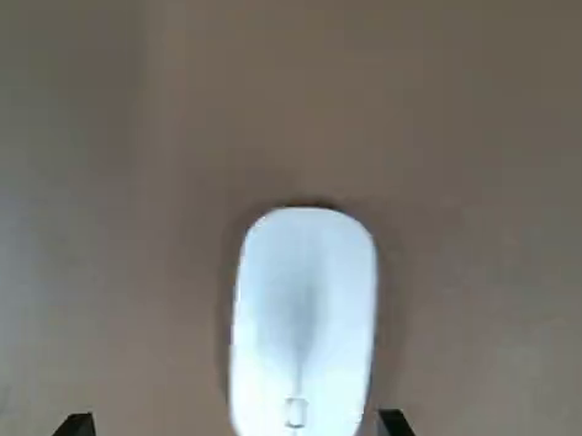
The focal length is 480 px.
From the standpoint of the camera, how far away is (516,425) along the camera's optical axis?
224 mm

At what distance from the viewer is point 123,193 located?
0.221 metres

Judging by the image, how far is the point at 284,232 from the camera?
0.693ft

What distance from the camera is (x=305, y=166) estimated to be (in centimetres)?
22.0

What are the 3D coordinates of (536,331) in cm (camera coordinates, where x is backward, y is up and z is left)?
(-22.2, -5.3, -11.3)

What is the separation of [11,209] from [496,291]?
0.756ft

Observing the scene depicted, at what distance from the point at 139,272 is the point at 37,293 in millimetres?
52

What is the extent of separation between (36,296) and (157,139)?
97 mm

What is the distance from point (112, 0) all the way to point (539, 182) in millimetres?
208

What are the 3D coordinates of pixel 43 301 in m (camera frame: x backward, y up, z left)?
(-0.223, -0.040, 0.120)

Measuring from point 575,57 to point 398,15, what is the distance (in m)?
0.078

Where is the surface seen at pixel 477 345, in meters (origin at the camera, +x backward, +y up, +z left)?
(-0.222, -0.060, -0.087)

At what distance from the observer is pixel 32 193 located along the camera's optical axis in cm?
22.1

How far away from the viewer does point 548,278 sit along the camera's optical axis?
0.220 m

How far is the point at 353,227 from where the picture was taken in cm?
21.3

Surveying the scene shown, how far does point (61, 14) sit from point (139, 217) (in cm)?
9.9

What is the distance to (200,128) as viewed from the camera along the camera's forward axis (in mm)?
219

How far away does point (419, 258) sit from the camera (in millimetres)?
221
